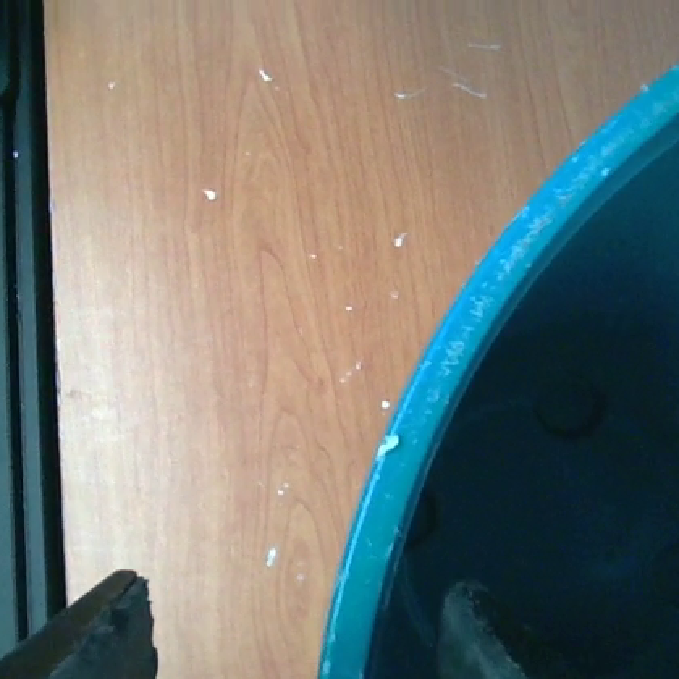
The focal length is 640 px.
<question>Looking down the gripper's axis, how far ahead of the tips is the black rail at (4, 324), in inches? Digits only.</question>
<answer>10.8</answer>
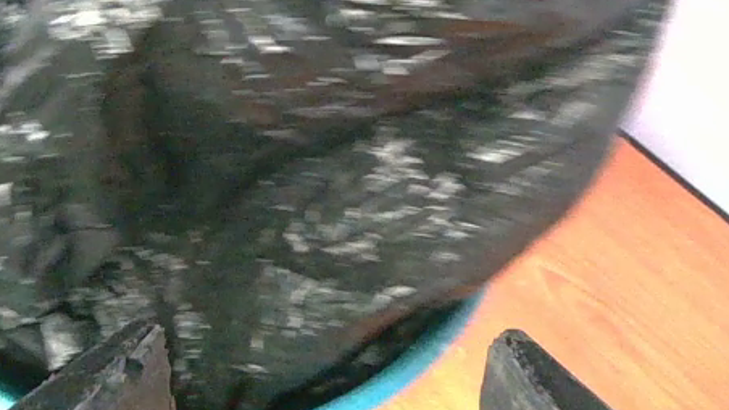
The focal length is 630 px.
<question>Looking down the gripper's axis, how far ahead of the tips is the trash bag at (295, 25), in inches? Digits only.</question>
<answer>2.0</answer>
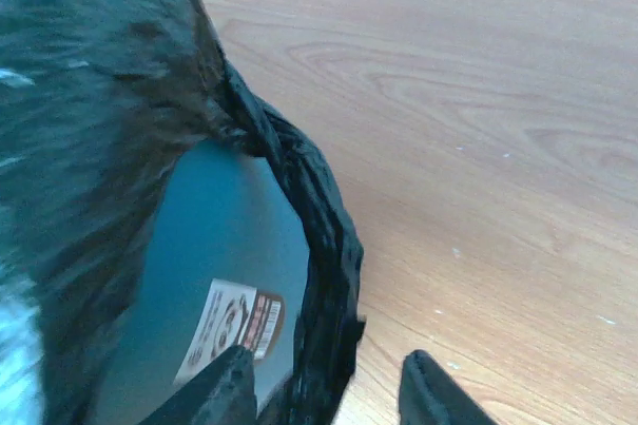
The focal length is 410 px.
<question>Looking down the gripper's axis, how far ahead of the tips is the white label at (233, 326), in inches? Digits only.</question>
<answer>1.5</answer>
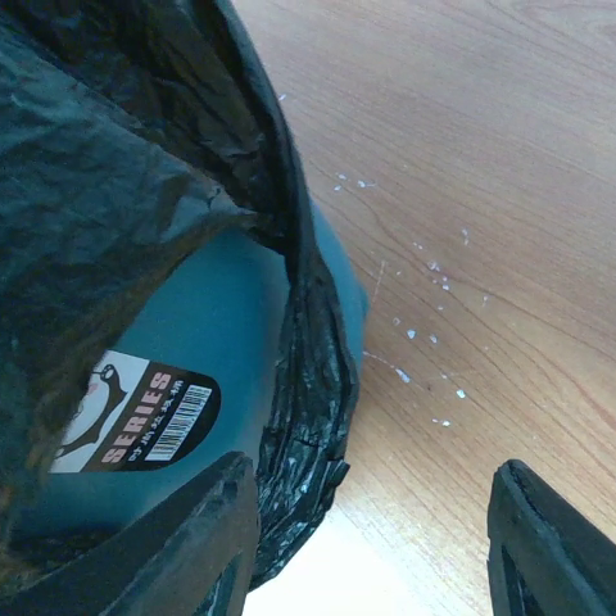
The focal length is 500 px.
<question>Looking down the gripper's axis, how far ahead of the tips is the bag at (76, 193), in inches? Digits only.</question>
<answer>1.0</answer>
